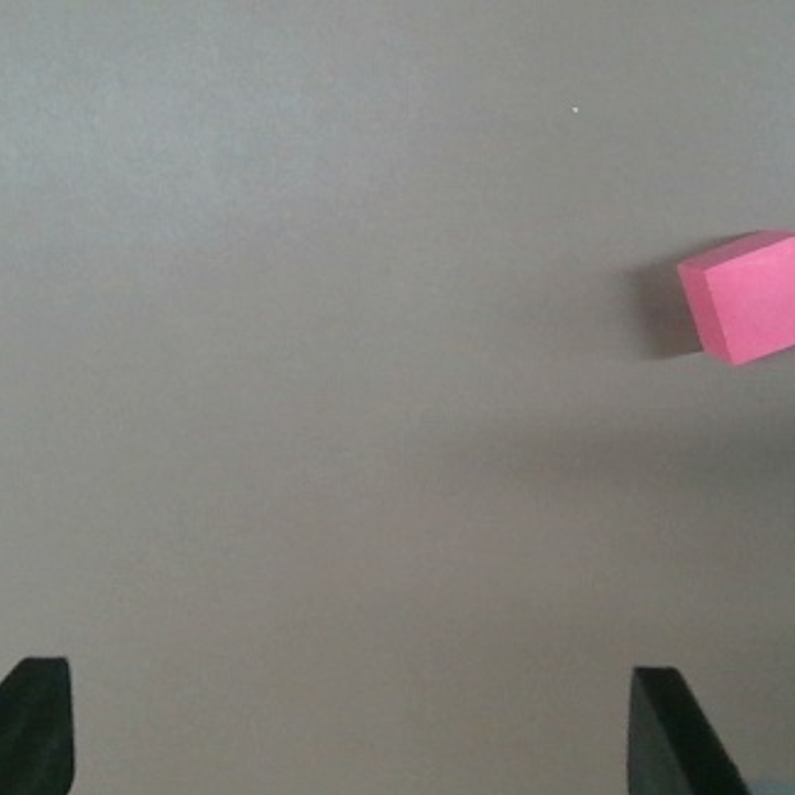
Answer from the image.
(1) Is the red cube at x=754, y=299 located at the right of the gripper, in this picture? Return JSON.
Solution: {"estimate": true}
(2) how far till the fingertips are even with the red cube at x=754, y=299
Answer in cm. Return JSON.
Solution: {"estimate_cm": 38.1}
